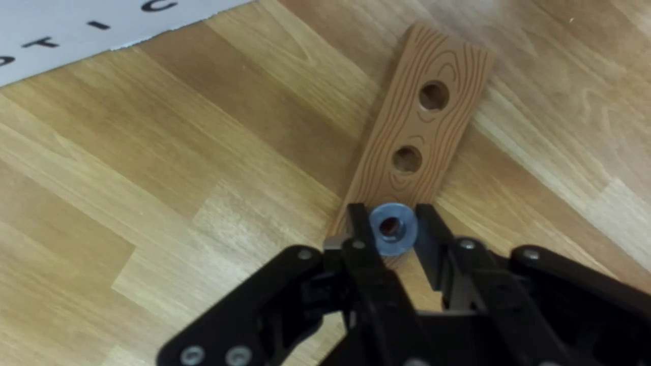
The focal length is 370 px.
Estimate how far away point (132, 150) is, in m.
0.174
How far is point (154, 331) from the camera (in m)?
0.194
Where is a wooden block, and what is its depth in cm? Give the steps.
Position in the image: (420, 129)
Endpoints: (372, 127), (451, 158)
Span in pixels = sqrt((451 - 372)^2 + (158 - 127)^2) = 85 px
Physical span: about 4.1 cm
Depth = focal length * physical span / span in pixels = 370 * 4.1 / 85 = 17.8 cm
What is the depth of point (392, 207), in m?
0.171
